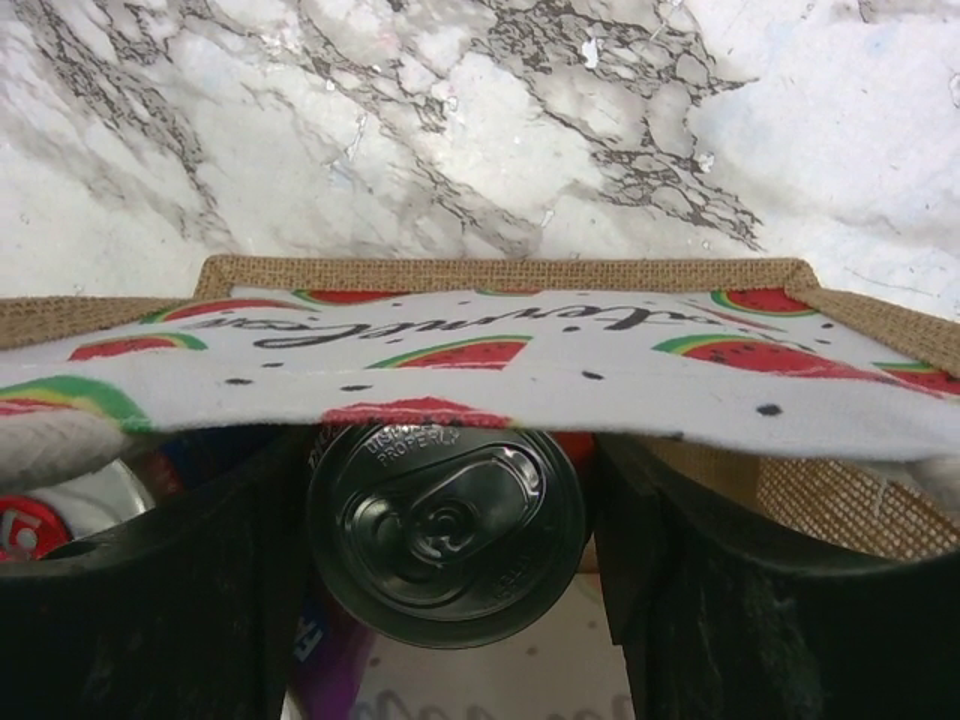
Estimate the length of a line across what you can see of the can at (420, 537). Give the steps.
Actual size ~ 5.4 cm
Edge pixels: (309, 537), (585, 537)
Apparent size = 585 - 309 = 276 px
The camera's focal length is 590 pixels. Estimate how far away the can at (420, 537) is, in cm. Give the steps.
Depth = focal length * actual size / apparent size = 590 * 5.4 / 276 = 11.5 cm
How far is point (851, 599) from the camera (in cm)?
4.6
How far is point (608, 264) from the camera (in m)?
0.22
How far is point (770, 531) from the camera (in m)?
0.08
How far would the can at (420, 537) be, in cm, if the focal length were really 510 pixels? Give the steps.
Depth = focal length * actual size / apparent size = 510 * 5.4 / 276 = 10.0 cm
